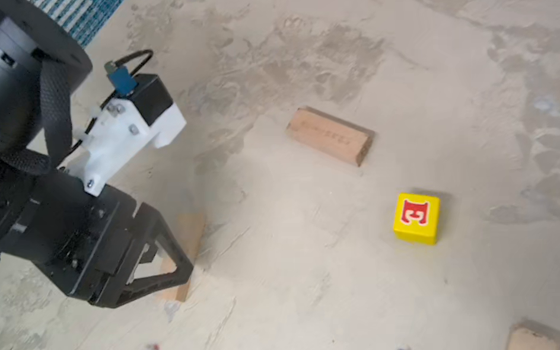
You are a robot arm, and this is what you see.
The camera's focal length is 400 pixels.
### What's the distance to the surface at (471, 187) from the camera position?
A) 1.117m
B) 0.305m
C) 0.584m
B) 0.305m

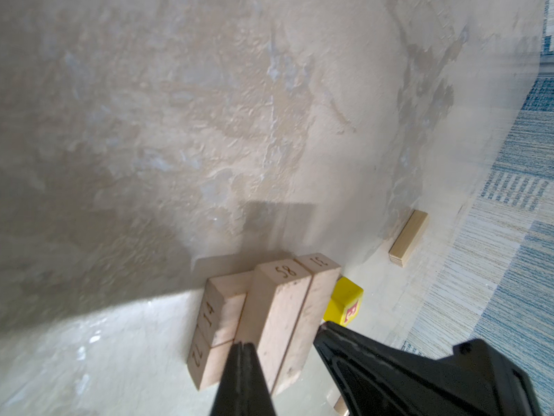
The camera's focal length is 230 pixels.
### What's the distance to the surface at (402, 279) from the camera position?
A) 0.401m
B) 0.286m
A) 0.401m

